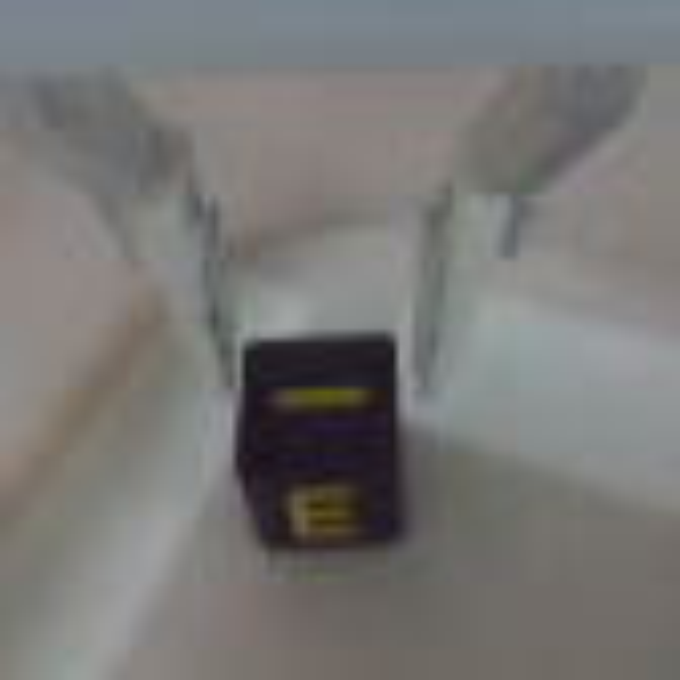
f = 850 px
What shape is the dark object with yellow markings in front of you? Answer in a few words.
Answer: A cube
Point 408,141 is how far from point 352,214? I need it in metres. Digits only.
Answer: 0.028
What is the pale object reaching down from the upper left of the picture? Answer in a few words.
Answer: One of your gripper fingers
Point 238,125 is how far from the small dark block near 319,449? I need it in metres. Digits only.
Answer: 0.105
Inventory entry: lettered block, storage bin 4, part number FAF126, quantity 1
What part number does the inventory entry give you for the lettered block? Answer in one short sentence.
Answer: The part number is FAF126.
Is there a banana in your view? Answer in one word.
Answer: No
